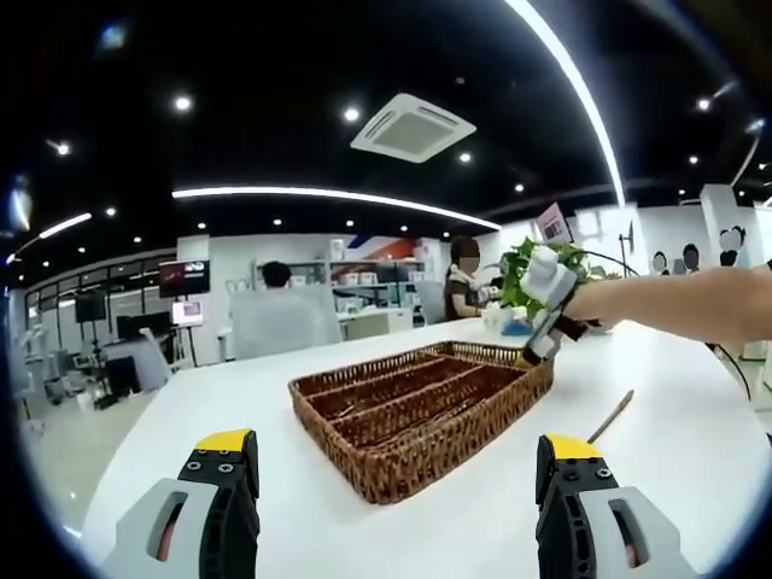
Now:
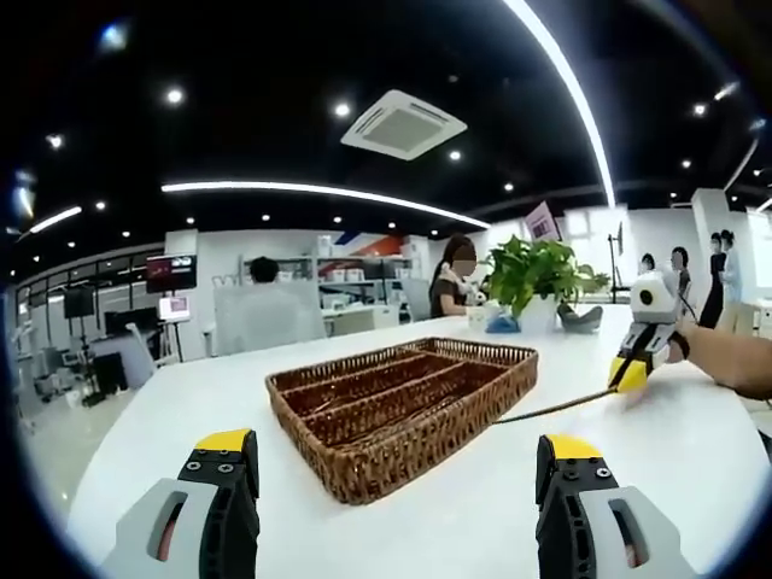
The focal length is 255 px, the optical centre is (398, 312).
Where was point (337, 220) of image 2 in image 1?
[349, 223]
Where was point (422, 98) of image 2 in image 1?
[430, 101]
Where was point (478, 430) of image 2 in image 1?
[498, 430]
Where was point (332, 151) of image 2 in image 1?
[342, 155]
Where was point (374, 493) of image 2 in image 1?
[402, 493]
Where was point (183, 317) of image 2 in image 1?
[197, 322]
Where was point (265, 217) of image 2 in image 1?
[277, 222]
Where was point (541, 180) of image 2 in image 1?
[550, 180]
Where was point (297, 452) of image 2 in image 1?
[323, 455]
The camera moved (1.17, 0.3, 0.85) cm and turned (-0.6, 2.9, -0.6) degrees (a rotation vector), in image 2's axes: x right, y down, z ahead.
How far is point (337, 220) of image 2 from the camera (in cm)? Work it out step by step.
Same point in image 1: (349, 223)
Lens distortion: small
Without the rotation = (349, 223) rotated by (0.6, -2.9, 0.6) degrees = (336, 218)
Parallax in y = 218 - 220 = -2 px, too small to triangulate
Depth by eye: about 483.2 cm
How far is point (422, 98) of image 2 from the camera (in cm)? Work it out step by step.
Same point in image 1: (430, 101)
Lens distortion: too large to triangulate
Depth by eye: about 172.0 cm
